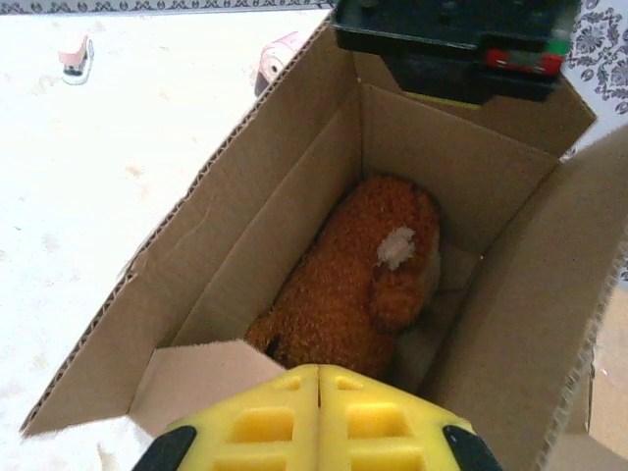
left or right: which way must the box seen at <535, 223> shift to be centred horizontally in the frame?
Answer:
left
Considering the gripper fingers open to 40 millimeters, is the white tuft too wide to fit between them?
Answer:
nope
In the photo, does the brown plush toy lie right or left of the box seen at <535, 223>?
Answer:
left
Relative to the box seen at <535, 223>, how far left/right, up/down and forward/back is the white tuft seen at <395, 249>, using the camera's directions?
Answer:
left: 61 millimeters, down: 16 millimeters, forward: 62 millimeters
